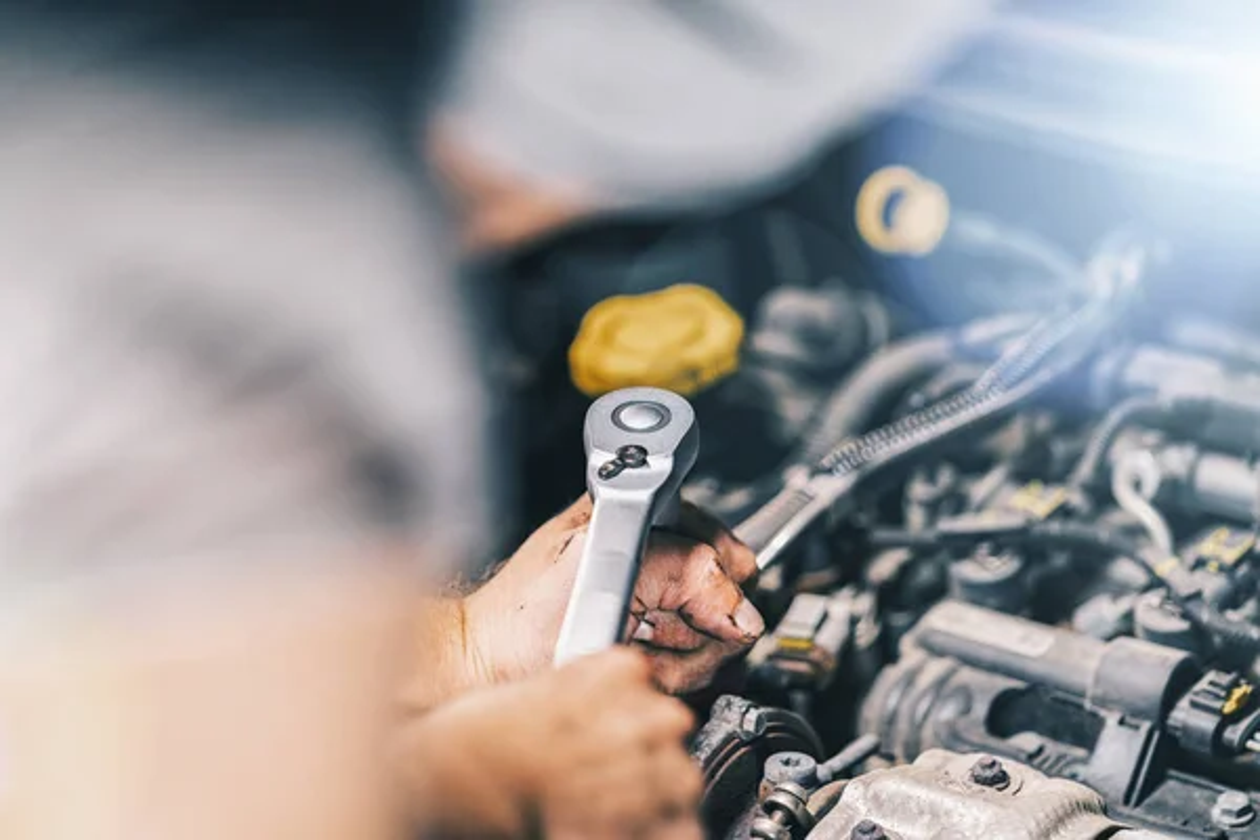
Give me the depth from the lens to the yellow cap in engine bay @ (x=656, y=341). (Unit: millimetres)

~1208 millimetres

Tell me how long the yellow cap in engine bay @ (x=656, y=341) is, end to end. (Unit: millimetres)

~88 millimetres

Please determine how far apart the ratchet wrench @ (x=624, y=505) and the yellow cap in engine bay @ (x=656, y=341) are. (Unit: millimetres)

~349 millimetres

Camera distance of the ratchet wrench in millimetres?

~867 millimetres

